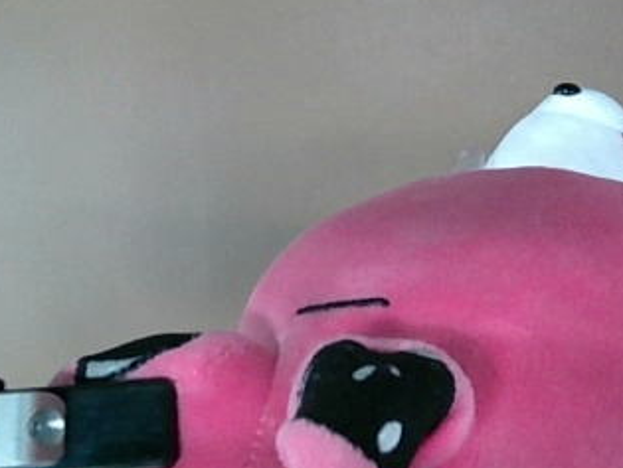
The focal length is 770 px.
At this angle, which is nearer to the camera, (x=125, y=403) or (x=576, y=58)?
(x=125, y=403)

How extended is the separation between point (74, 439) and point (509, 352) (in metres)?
0.110

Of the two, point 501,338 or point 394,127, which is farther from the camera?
point 394,127

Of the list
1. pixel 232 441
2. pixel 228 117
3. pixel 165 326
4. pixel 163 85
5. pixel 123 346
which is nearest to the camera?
pixel 232 441

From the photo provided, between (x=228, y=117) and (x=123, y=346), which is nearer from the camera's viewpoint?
(x=123, y=346)

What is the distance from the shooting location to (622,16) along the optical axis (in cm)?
48.7

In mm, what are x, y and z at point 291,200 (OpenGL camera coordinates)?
(-17, 32, -750)

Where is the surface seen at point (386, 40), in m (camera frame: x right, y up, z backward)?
(0.063, 0.162, -0.636)

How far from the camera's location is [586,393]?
0.159 meters

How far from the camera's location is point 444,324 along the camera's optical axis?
0.559 feet

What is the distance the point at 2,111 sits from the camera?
1.161 meters

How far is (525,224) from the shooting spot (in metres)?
0.186

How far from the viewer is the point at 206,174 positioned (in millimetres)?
840

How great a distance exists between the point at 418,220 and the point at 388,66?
1.517 feet

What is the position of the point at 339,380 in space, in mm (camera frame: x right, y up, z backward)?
(5, -27, -144)

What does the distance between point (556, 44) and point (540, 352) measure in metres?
0.415

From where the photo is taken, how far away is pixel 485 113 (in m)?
0.577

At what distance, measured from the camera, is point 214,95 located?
0.811m

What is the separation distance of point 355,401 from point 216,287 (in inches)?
28.69

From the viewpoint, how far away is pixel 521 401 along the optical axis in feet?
0.518

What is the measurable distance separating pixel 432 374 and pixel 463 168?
18.27 inches

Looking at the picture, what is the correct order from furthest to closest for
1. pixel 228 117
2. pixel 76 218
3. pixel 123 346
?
pixel 76 218 > pixel 228 117 > pixel 123 346
